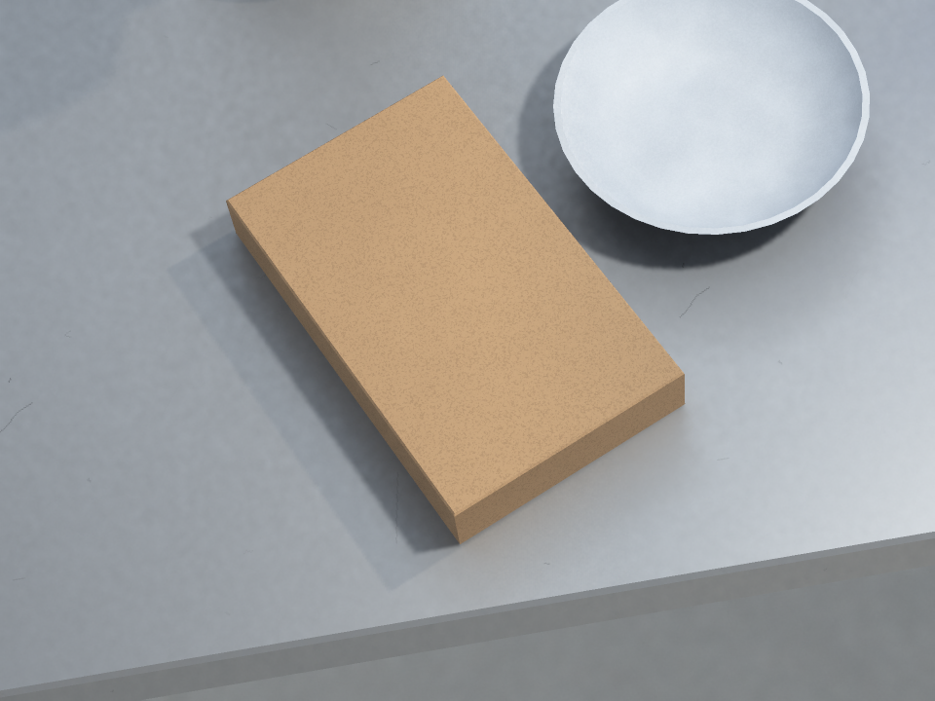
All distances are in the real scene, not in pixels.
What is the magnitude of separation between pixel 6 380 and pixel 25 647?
0.396 feet

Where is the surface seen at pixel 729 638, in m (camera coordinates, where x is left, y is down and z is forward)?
(-0.188, 0.206, 1.755)

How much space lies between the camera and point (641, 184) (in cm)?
102.4

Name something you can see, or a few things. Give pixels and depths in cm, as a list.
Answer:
- bowl [711,110]: 104.1 cm

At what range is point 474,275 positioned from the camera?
984mm

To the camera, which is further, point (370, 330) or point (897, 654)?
point (897, 654)

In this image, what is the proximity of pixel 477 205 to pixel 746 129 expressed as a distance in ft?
0.406

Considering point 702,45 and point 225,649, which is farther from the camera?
point 702,45

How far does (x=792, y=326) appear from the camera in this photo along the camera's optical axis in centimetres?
99.1

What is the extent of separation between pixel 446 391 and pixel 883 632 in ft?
2.839

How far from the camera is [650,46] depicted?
1.052 metres

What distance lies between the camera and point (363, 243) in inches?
39.21

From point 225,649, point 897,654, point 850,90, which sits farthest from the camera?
point 897,654

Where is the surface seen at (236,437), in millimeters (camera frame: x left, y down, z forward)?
(93, 35, 988)

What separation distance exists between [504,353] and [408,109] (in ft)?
0.412

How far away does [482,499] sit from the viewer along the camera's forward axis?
0.937 meters

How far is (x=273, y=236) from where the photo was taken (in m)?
1.002

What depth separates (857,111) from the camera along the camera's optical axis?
1011 mm
